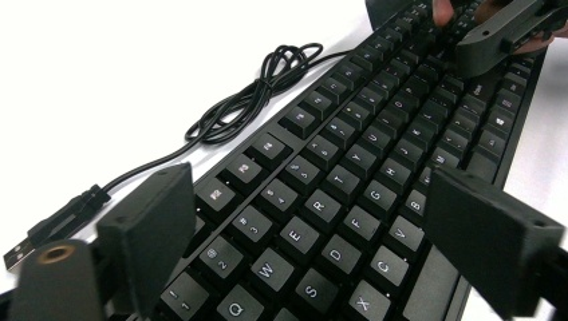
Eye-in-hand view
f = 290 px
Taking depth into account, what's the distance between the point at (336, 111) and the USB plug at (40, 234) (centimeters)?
16.3 centimetres
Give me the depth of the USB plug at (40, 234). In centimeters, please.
12.7 centimetres
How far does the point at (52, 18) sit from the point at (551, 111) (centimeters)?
41.5 centimetres
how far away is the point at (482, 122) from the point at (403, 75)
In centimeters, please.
6.1 centimetres
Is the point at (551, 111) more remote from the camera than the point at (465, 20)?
no
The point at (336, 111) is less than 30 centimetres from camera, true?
yes
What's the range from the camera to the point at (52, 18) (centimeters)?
23.9 centimetres
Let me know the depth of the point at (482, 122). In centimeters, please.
19.5 centimetres
